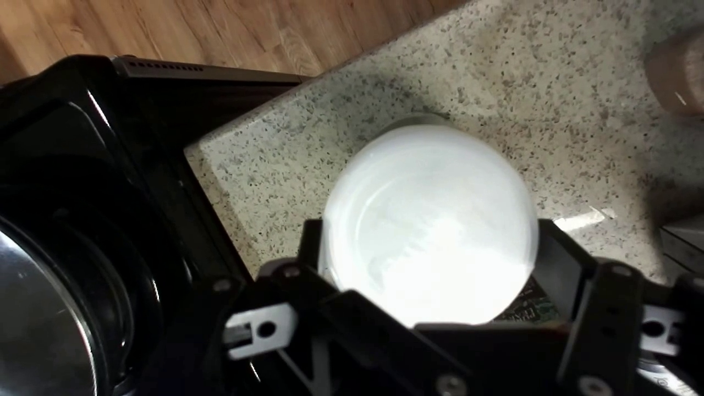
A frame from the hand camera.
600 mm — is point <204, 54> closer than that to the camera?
No
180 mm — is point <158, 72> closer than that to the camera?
No
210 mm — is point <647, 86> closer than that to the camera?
No
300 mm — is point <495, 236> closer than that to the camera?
Yes
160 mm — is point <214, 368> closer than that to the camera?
Yes
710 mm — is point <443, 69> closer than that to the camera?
Yes
